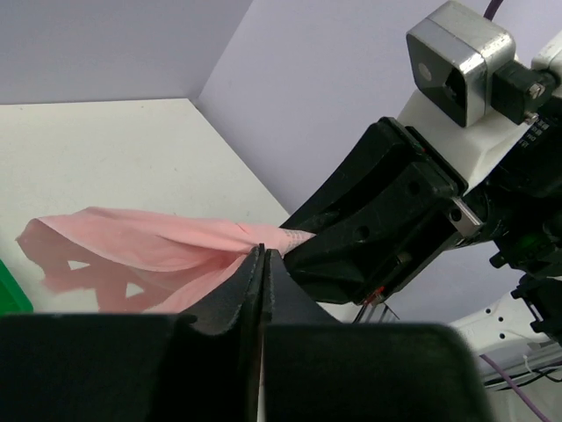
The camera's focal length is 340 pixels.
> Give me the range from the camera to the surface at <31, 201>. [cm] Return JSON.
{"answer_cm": 49.8}
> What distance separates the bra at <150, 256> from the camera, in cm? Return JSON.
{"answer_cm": 16.6}
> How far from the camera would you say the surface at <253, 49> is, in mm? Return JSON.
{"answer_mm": 838}
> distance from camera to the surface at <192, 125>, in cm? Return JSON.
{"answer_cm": 85.8}
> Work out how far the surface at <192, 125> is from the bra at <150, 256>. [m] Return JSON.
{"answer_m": 0.749}
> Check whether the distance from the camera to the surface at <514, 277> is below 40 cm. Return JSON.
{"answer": false}
